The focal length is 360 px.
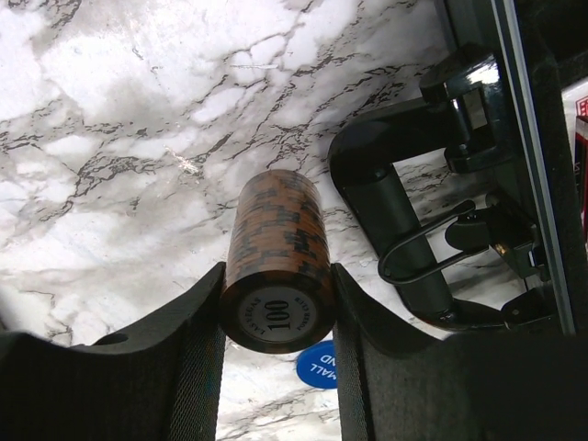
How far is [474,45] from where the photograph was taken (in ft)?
0.335

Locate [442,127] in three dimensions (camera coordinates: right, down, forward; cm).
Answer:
(4.7, -3.1, 11.5)

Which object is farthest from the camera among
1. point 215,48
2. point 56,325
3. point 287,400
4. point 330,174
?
point 287,400

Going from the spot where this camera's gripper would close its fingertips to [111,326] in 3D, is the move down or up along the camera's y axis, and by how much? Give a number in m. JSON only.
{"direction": "down", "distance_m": 0.043}

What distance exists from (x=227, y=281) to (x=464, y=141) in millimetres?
89

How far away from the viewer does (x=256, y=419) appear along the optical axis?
0.919 feet

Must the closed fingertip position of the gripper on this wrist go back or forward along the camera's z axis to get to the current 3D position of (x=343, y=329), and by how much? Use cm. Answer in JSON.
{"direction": "back", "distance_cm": 4.7}

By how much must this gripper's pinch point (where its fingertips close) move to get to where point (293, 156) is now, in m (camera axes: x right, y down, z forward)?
(0.005, -0.049, 0.011)

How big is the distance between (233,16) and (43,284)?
0.172 metres

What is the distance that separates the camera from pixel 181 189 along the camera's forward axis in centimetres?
16.7

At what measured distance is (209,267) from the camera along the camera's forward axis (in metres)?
0.194

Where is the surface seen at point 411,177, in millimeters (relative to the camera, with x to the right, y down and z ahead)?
(53, -22, 168)

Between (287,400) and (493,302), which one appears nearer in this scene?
(493,302)

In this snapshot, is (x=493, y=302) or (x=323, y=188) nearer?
(x=323, y=188)

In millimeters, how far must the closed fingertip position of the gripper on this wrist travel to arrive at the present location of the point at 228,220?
44

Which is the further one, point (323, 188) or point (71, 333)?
point (71, 333)

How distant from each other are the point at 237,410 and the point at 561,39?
286 millimetres

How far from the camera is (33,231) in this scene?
0.176 m

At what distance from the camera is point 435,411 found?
44mm

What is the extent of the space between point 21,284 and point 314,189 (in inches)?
6.67

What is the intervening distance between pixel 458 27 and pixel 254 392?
0.820 feet

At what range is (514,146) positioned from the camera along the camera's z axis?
109mm

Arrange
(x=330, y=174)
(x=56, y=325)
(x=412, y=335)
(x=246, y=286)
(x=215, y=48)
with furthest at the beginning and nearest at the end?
1. (x=56, y=325)
2. (x=330, y=174)
3. (x=215, y=48)
4. (x=246, y=286)
5. (x=412, y=335)

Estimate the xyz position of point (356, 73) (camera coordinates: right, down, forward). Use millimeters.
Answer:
(23, -60, 141)

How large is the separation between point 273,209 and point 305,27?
0.068 m

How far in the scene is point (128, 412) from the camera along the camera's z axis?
5.8 cm

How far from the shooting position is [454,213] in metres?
0.151
